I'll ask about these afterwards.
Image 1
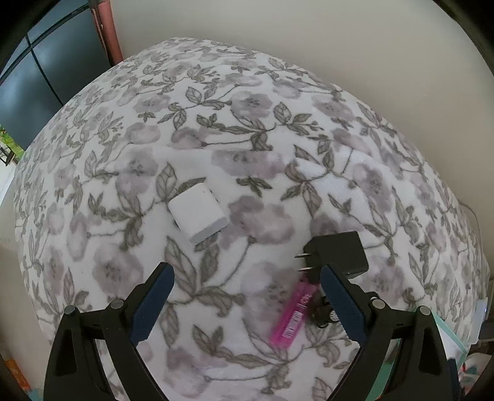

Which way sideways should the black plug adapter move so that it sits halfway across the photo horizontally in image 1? left
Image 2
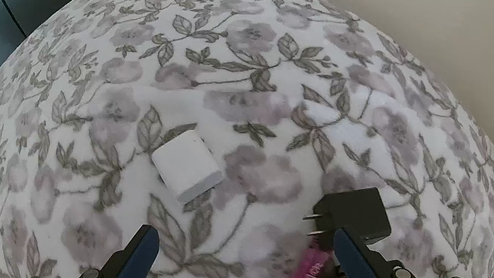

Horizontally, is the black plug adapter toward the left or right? right
